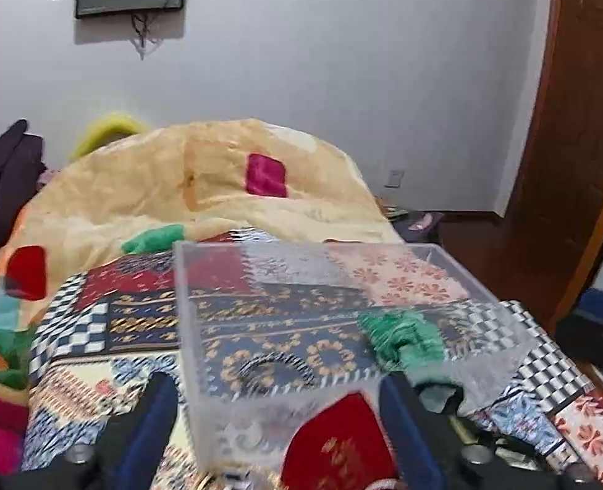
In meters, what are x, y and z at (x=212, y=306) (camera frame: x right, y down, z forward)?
(-0.079, 0.055, 0.330)

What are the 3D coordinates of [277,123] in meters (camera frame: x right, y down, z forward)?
(-0.097, -0.510, 1.530)

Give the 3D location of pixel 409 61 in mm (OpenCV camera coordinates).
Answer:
(502, -855, 1567)

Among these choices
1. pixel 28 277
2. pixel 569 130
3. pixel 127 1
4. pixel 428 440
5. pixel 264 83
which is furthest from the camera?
pixel 569 130

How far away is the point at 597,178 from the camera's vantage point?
1449 mm

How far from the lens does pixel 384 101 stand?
1636 mm

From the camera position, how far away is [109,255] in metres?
0.520

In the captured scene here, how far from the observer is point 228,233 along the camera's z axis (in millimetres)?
527

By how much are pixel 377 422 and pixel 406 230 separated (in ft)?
4.433

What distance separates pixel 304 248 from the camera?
12.78 inches

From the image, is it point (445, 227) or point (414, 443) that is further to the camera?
point (445, 227)

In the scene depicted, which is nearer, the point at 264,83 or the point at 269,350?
the point at 269,350

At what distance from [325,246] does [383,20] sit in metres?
1.515

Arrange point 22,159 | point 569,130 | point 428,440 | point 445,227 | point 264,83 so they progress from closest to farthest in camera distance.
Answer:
point 428,440 < point 22,159 < point 264,83 < point 569,130 < point 445,227

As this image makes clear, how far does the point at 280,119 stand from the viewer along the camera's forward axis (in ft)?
5.005

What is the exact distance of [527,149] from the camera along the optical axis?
6.337ft

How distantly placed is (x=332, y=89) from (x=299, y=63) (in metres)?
0.188

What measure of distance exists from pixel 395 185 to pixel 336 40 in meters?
0.796

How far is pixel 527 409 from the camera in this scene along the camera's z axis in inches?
11.06

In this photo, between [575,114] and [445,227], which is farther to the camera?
[445,227]

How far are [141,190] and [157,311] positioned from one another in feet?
1.222

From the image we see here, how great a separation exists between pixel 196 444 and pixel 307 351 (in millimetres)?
151

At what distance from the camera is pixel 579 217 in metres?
1.584
